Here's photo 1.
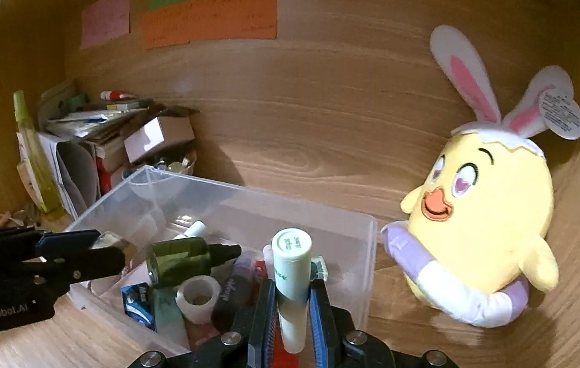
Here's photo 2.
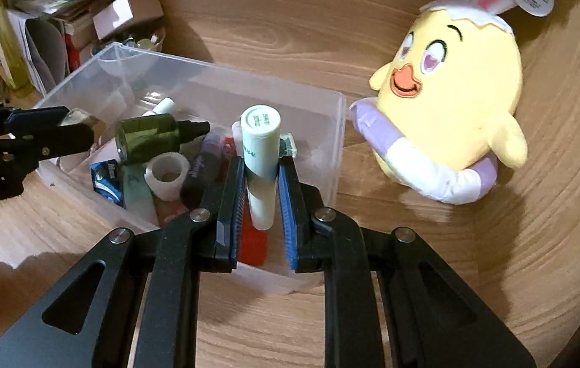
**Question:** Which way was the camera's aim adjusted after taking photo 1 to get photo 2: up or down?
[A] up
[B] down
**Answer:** B

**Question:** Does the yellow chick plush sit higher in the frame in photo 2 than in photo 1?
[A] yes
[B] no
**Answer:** A

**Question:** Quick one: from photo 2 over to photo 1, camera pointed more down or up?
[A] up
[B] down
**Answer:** A

